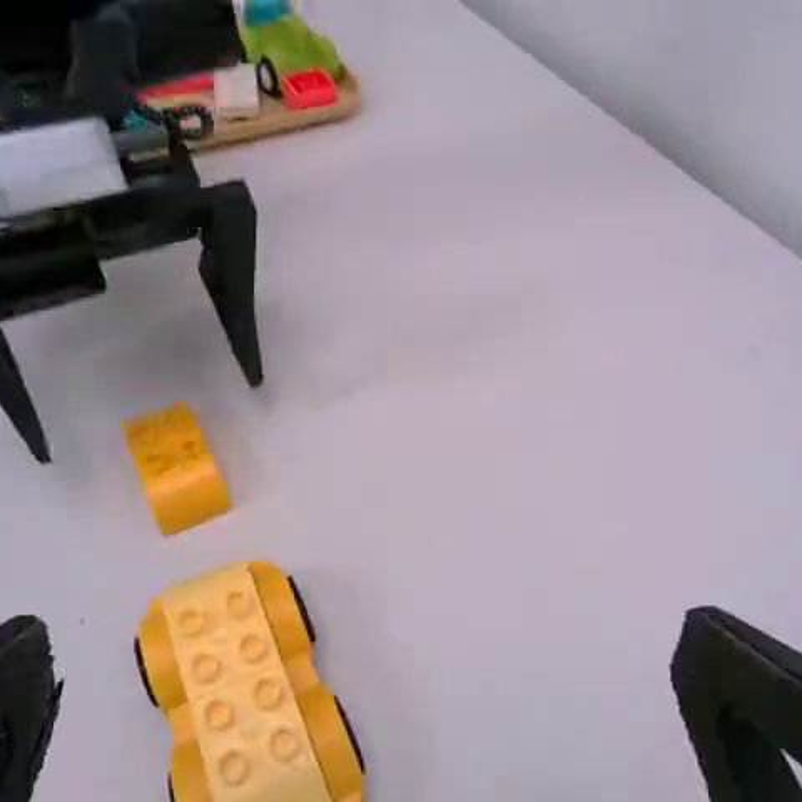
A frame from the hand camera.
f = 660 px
Q1. In the wrist camera, up or down from the end effector centerline, how far is the yellow car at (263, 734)? (Unit: cm) Round it.
A1. 10cm down

Q2. In the left-right direction, how far is the yellow block at (184, 483) from the fingers? (Unit: cm) Round it.
A2. 8cm left

Q3. Exercise: find the lateral displacement from the fingertips to the yellow car. (Unit: cm) Round it.
A3. 3cm left

Q4. What is the projected distance from the fingertips to the dark wheel at (296, 592) along the approach direction? (Unit: cm) Round it.
A4. Roughly 12cm

